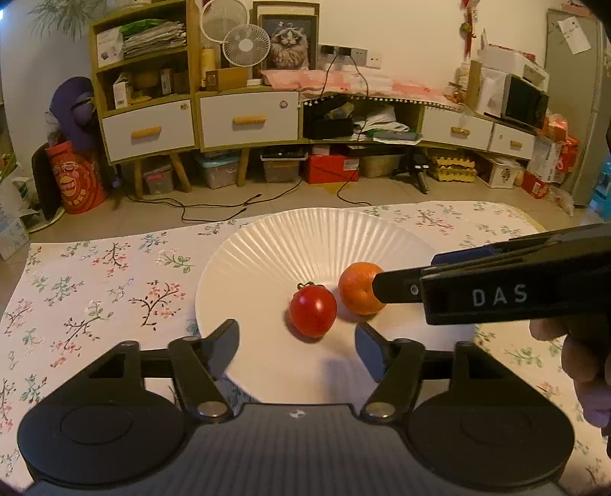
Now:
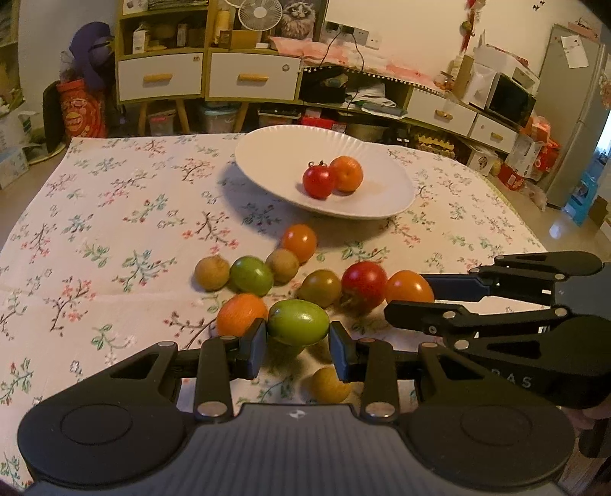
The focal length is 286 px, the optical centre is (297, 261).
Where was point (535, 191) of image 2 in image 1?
[561, 196]
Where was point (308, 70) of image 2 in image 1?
[309, 103]
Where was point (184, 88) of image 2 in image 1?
[175, 141]
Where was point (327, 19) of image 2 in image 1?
[320, 43]
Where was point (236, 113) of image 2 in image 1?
[238, 162]
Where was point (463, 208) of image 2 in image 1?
hidden
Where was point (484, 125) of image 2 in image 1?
[502, 135]
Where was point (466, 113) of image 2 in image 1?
[483, 124]
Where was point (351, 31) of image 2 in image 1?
[349, 52]
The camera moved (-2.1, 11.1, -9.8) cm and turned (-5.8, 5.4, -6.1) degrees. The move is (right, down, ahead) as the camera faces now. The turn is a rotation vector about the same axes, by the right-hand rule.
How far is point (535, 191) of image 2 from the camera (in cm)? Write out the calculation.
In image 1: (561, 196)
Lens distortion: too large to triangulate
Depth ≈ 145.0 cm
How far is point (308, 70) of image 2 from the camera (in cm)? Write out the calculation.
In image 1: (309, 103)
Lens distortion: too large to triangulate
Depth ≈ 96.7 cm
